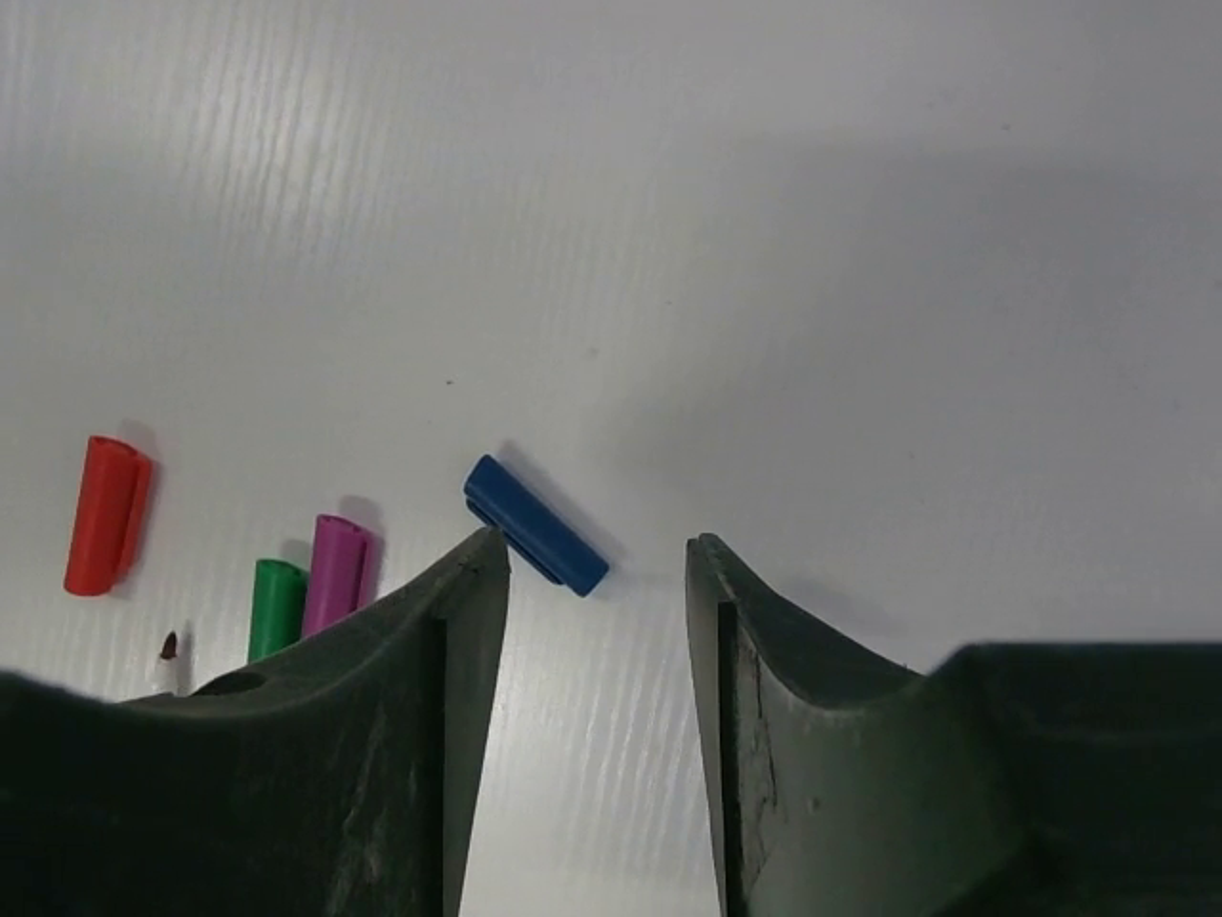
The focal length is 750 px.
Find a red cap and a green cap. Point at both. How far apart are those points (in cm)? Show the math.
Red cap: at (117, 476), depth ≈ 19.3 cm
Green cap: at (277, 606), depth ≈ 19.2 cm
Difference in the image plane ≈ 5.4 cm
Depth difference = 19.3 - 19.2 = 0.1 cm
Total distance = √(difference in the image plane² + depth difference²) = √(5.4² + 0.1²) = 5.4 cm
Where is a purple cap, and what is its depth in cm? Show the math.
Position in the image: (340, 568)
Edges: (310, 575), (371, 583)
Size in the image = √((371 - 310)² + (583 - 575)²) = 62 px
True size ≈ 1.5 cm
Depth = focal length × true size / size in the image = 750 × 1.5 / 62 = 18.1 cm
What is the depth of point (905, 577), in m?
0.19
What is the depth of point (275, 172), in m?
0.19
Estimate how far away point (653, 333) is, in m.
0.19
